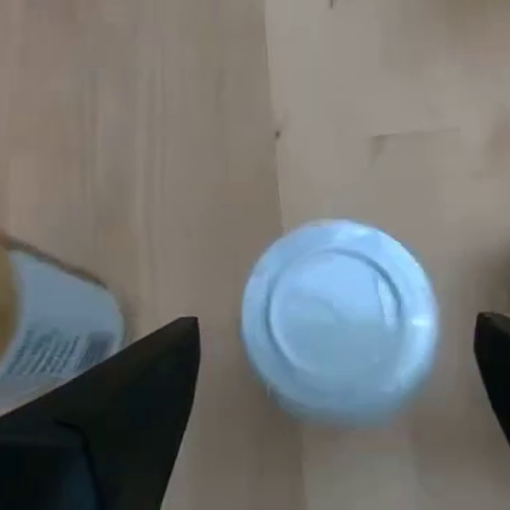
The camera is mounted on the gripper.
width of the cap at x=340, y=318 in scene	43 mm.
sensor-to-cap at x=340, y=318 distance	101 mm.
